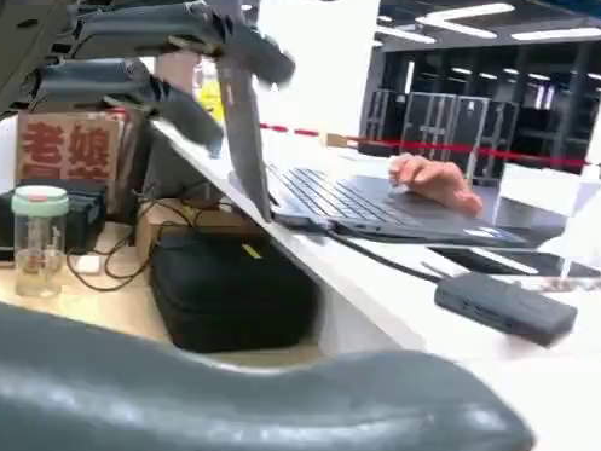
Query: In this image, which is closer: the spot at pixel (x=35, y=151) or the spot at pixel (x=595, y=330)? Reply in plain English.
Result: Should be the spot at pixel (x=595, y=330).
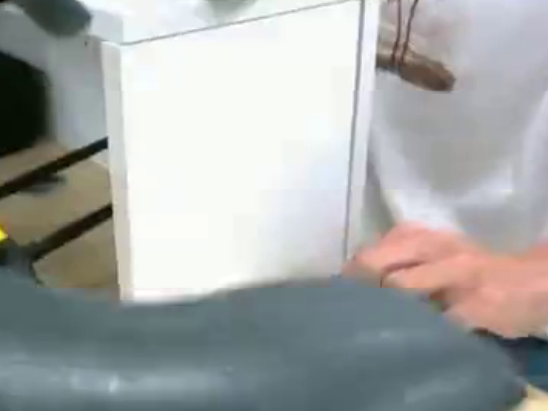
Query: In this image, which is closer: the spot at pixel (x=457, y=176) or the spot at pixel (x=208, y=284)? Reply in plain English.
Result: Should be the spot at pixel (x=208, y=284).
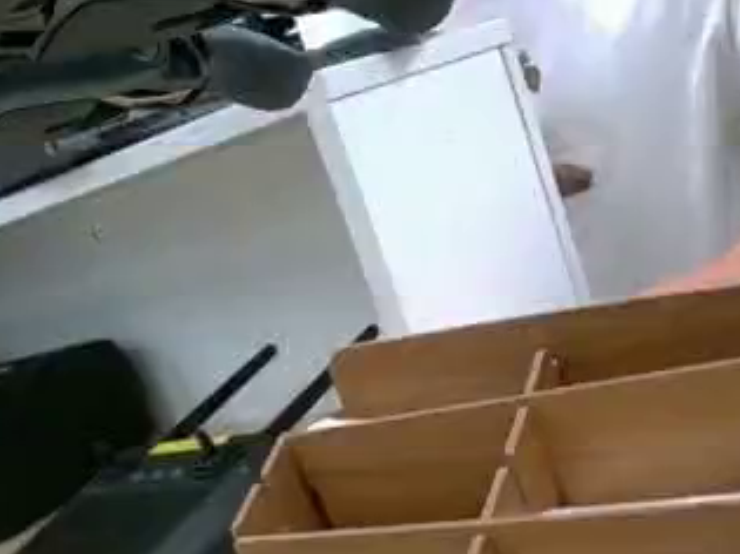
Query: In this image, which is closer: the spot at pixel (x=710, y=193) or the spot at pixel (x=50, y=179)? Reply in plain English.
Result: Should be the spot at pixel (x=50, y=179).
